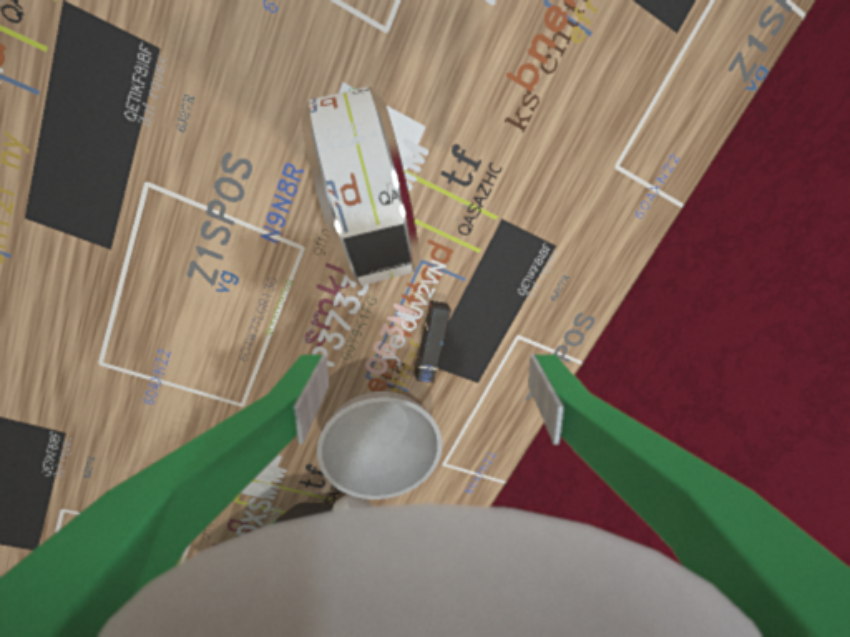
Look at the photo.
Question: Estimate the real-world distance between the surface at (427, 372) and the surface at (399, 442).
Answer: 6.5 centimetres

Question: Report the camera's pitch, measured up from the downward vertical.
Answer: 23°

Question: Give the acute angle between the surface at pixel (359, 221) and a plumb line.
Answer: 81°

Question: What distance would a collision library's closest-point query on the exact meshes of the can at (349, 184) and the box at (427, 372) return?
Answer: 4.1 centimetres

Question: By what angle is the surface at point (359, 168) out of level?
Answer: 17°

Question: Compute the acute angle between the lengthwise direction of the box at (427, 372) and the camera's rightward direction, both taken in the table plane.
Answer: 78°

